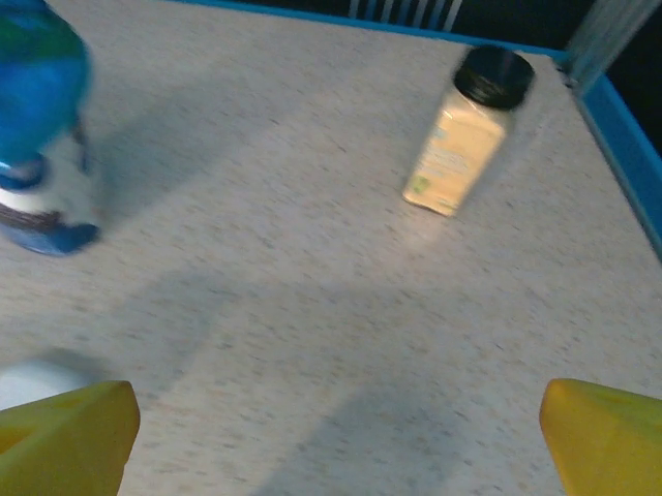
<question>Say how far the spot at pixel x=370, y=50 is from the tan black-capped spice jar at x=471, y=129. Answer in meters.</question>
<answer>Straight line: 0.220 metres.</answer>
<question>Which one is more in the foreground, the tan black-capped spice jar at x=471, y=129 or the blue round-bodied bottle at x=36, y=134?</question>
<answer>That would be the blue round-bodied bottle.</answer>
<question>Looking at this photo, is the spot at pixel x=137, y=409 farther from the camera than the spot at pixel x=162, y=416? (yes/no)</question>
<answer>no</answer>
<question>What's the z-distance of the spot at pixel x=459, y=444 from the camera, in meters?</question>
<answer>About 0.211 metres from the camera.</answer>
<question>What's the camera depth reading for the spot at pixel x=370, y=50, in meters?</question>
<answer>Close to 0.401 metres.</answer>
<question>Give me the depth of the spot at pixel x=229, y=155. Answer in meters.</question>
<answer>That's 0.295 metres.</answer>
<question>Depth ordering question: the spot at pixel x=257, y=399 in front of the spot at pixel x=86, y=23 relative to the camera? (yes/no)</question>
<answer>yes</answer>
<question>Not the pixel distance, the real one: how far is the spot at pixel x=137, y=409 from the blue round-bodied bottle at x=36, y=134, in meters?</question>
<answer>Close to 0.124 metres.</answer>
